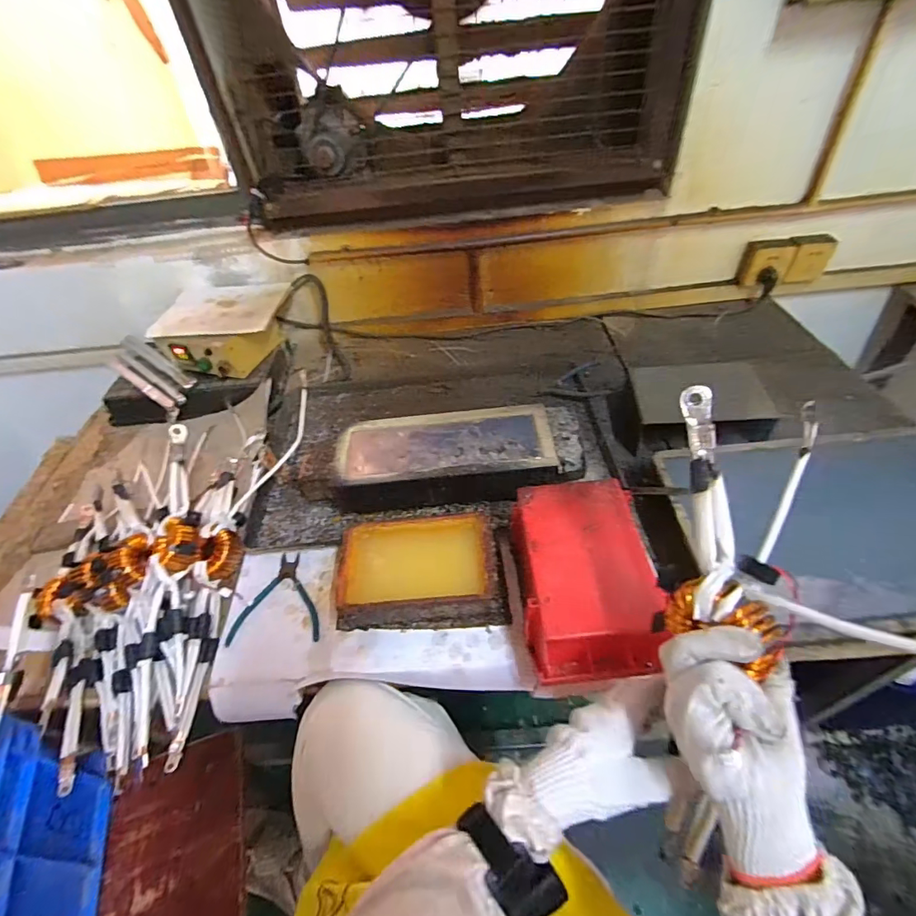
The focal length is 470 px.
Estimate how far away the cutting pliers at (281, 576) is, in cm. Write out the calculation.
Opposite edges: (224, 636), (320, 635)
True size across the line of sight ≈ 13.5 cm
Size in the image = √((320 − 224)² + (636 − 635)²) = 96 px
Distance = focal length × true size / size in the image = 470 × 13.5 / 96 = 66.1 cm
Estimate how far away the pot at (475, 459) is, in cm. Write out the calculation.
Opposite edges: (334, 472), (583, 447)
True size across the line of sight ≈ 40.5 cm
Size in the image = √((583 − 334)² + (472 − 447)²) = 250 px
Distance = focal length × true size / size in the image = 470 × 40.5 / 250 = 76.1 cm
